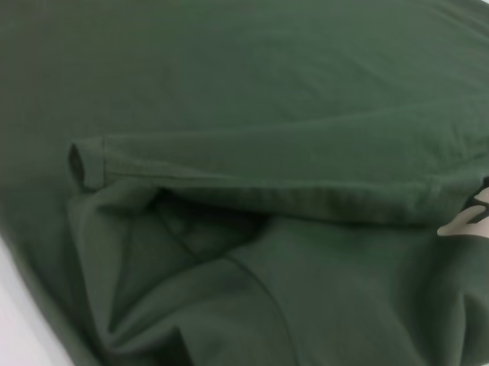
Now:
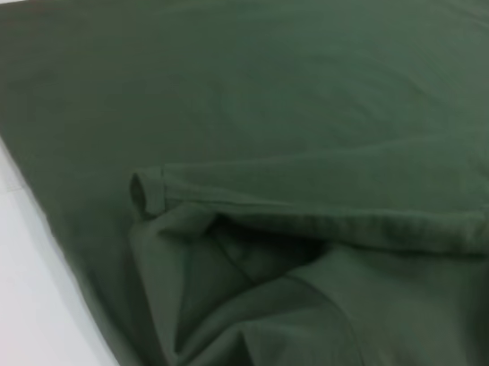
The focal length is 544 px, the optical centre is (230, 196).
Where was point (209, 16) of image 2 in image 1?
[159, 3]
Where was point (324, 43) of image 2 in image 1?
[275, 29]
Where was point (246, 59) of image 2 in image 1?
[197, 44]
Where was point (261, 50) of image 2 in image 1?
[212, 36]
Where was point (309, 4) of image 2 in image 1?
out of view
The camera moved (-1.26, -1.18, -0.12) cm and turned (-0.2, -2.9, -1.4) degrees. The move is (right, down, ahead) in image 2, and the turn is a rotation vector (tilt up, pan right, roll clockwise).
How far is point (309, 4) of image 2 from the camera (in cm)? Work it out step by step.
Match in image 1: out of view, so can't triangulate
Depth by eye ≈ 46.6 cm
